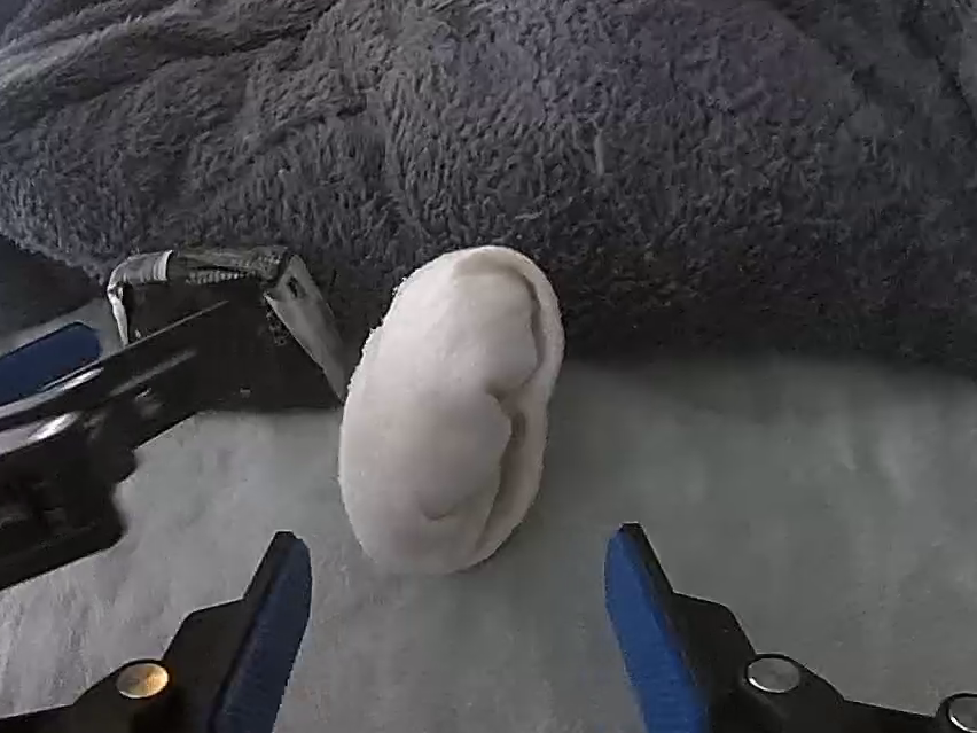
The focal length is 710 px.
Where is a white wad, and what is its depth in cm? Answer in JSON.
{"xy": [460, 412], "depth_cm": 13.5}
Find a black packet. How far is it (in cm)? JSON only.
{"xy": [278, 365], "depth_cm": 20.6}
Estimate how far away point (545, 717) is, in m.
0.130
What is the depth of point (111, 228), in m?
0.215
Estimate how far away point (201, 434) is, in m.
0.219
